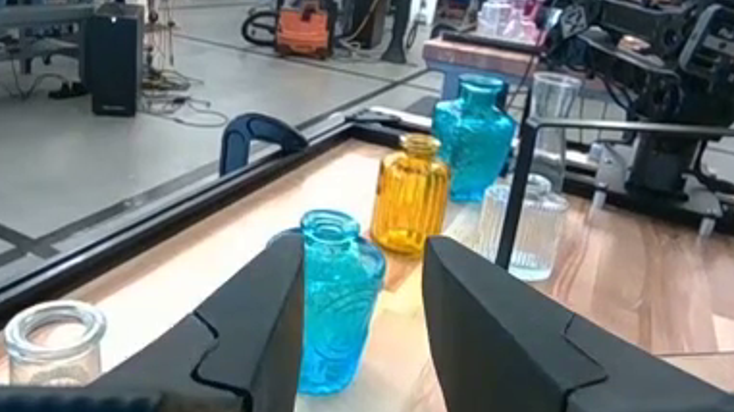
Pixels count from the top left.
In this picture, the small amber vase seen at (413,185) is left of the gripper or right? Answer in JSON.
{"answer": "right"}
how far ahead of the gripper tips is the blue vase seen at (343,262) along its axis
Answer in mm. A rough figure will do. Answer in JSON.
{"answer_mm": 202}
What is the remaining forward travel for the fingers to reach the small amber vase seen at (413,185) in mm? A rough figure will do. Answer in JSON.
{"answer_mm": 382}
